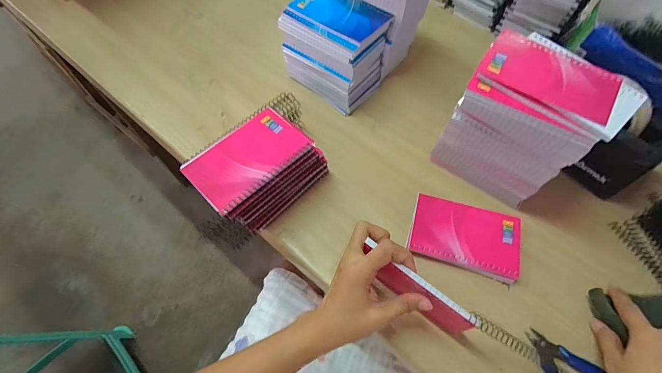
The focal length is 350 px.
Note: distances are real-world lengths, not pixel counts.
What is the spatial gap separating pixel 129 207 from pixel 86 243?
0.727ft

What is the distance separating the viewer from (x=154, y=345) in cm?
129.0

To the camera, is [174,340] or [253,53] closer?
[253,53]

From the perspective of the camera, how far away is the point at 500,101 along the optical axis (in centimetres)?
36.1

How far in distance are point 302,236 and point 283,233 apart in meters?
0.025

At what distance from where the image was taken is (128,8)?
2.384 ft

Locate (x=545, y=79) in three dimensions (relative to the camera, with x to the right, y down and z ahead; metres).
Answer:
(0.219, -0.110, 0.357)

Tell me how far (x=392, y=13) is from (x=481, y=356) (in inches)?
17.73

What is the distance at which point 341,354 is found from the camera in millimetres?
575

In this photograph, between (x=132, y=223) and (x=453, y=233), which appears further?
(x=132, y=223)

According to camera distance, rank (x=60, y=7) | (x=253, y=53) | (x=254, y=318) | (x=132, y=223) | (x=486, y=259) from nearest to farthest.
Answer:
(x=486, y=259) → (x=254, y=318) → (x=253, y=53) → (x=60, y=7) → (x=132, y=223)

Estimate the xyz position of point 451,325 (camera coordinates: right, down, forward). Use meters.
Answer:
(0.134, 0.154, 0.388)

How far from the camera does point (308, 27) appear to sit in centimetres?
49.4

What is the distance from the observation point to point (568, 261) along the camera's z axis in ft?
1.423

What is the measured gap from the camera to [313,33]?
0.493 m

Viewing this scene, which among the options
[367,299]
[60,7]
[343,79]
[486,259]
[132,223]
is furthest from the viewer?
[132,223]

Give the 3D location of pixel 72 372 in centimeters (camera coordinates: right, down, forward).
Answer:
(-96.0, 69.0, 129.3)

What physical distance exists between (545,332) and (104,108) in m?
1.774

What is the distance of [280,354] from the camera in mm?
350

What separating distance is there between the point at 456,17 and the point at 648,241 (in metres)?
0.491

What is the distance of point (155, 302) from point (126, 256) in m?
0.274

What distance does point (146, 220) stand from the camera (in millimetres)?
1555

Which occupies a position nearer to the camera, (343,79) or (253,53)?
(343,79)
